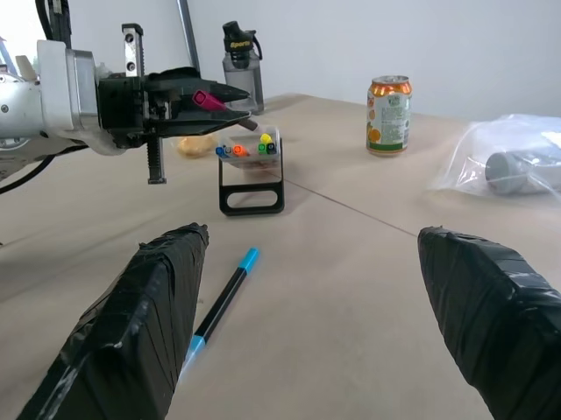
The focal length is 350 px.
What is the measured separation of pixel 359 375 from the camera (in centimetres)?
21.9

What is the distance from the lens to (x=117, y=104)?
244 mm

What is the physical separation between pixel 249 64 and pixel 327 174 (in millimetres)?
421

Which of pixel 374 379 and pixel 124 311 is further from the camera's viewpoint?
pixel 374 379

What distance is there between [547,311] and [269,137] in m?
0.363

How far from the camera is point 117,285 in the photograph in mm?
64

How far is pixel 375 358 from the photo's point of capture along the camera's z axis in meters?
0.229

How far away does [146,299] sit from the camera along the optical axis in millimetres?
61

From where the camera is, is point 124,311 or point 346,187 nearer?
point 124,311

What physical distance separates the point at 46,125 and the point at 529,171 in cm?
44.4

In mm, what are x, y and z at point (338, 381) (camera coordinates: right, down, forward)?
(39, 109, 218)

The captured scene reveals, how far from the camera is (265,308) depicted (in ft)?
0.924

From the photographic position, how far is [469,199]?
38.8 centimetres

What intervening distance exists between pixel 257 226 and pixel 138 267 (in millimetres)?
324

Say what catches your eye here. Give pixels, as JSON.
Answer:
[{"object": "black pen holder", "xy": [252, 179]}]

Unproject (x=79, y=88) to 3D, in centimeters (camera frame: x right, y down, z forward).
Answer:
(-13.2, -8.1, 22.8)

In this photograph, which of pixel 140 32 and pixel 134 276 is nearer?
pixel 134 276

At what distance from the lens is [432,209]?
37.8 cm
